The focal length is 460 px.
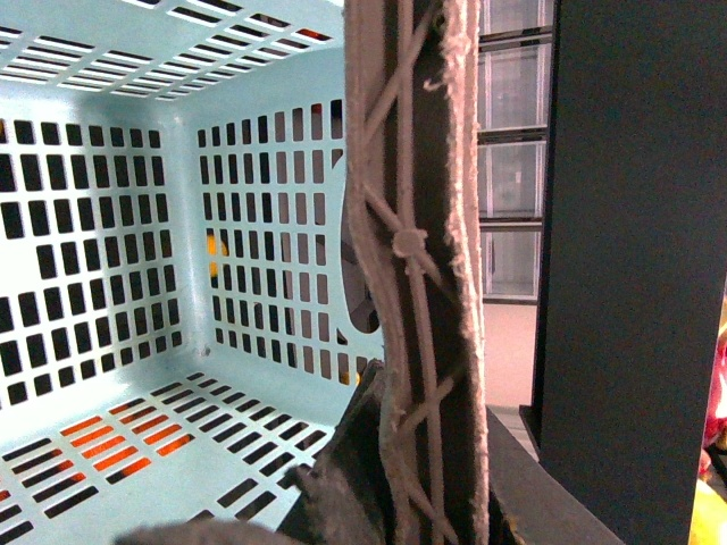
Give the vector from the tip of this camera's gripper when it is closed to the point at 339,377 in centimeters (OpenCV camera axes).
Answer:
(-2.5, 4.8, 21.5)

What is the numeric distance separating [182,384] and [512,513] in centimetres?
33.9

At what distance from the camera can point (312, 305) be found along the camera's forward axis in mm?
318

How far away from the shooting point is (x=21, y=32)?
190 millimetres

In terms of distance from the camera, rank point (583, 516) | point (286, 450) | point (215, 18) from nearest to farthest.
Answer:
1. point (583, 516)
2. point (215, 18)
3. point (286, 450)

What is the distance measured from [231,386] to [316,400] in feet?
0.24

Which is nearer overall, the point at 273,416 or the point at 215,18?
the point at 215,18

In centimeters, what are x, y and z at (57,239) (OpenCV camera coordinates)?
(-19.6, -2.5, 28.8)

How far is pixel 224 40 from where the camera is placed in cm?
22.2

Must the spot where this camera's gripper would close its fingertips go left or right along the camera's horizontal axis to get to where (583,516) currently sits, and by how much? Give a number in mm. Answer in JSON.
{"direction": "right", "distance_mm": 21}

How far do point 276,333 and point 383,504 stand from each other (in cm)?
27.8

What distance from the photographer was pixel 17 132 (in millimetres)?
263

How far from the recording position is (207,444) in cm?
29.0

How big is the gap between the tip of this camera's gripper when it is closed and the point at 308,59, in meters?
0.22

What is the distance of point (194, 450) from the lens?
28.5 cm

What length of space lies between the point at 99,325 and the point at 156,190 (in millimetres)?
105

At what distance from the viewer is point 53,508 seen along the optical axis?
0.24 m

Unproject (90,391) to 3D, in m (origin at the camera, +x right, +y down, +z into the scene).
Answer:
(-0.192, 0.080, 0.317)

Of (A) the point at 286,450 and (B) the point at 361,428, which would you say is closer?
(B) the point at 361,428

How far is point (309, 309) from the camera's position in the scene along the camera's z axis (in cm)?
32.0

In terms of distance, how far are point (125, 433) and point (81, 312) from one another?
0.09 metres

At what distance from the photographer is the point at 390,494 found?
7.5 centimetres

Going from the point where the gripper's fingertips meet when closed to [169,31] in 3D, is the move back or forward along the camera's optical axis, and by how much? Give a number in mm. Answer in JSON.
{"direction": "forward", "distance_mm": 102}

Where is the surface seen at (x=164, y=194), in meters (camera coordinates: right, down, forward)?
(-0.150, -0.063, 0.340)

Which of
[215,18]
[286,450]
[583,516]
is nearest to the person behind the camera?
[583,516]

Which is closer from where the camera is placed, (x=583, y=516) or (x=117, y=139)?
(x=583, y=516)

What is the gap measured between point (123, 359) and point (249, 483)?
14.6 centimetres
